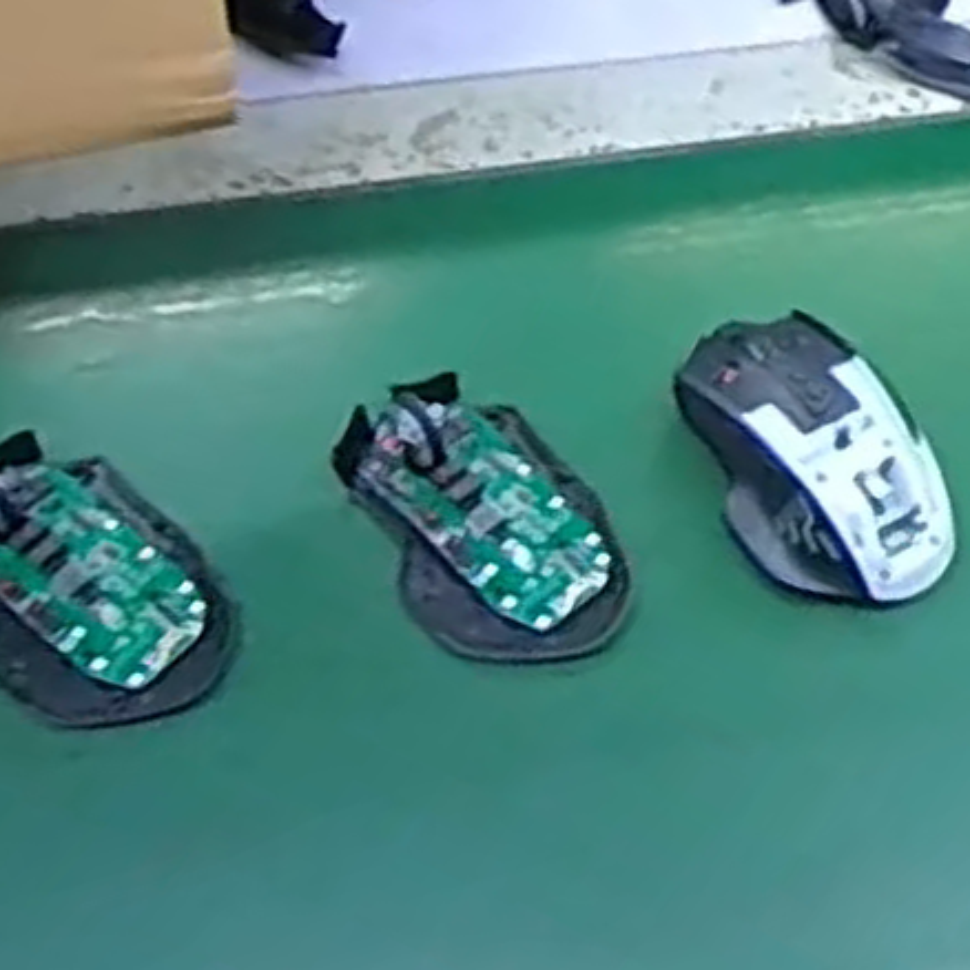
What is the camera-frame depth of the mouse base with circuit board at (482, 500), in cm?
56.1
